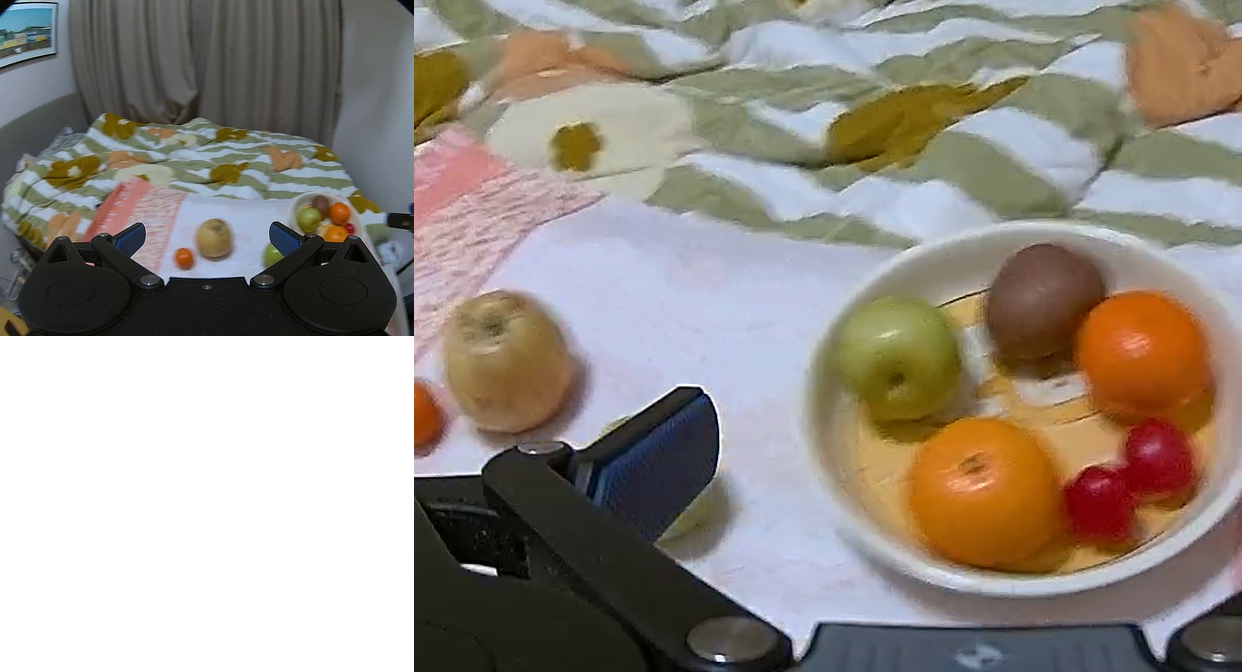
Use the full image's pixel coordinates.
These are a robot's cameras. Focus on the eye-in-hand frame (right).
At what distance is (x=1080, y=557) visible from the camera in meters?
0.306

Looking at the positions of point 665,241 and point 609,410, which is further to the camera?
point 665,241

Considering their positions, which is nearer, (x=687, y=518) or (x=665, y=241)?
(x=687, y=518)

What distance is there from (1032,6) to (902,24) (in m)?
0.173

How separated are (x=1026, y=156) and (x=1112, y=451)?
1.510 feet

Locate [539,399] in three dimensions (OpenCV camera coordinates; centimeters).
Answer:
(-14.3, 3.4, 39.9)

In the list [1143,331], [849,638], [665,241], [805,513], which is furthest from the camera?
[665,241]

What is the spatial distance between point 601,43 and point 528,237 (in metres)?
0.629

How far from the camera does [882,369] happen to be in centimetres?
34.5

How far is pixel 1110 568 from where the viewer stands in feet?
0.894

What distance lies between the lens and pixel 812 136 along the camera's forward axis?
0.865m

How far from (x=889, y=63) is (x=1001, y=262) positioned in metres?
0.625

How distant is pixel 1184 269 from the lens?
36.1 centimetres

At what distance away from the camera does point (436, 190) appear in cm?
60.7

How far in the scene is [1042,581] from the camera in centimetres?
27.7

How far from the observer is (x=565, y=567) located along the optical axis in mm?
77

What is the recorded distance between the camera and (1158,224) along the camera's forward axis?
0.707m

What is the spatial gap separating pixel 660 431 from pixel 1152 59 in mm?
834

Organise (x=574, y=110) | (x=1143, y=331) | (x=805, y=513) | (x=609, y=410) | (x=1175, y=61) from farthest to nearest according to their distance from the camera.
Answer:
(x=574, y=110) → (x=1175, y=61) → (x=609, y=410) → (x=805, y=513) → (x=1143, y=331)

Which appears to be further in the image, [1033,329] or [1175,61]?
[1175,61]

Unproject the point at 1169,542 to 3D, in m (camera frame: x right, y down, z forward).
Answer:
(0.116, 0.077, 0.274)

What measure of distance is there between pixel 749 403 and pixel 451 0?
111.4 cm

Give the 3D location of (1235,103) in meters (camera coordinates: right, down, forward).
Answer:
(0.427, -0.240, 0.790)
